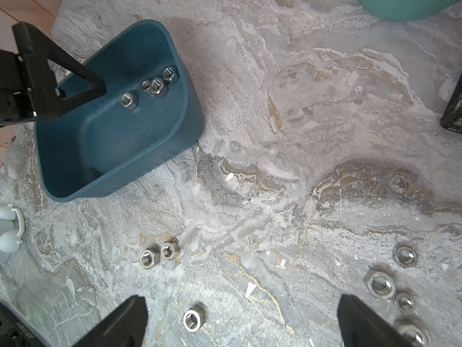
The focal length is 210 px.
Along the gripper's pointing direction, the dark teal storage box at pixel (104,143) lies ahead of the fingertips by 27.8 cm.
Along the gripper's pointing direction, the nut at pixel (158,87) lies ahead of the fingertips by 29.3 cm.
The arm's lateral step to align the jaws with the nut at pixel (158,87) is 13.5 cm left.
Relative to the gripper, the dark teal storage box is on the left.
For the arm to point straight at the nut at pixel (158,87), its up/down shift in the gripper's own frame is 7.0 cm up.
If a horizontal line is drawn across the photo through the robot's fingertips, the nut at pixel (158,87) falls above it.
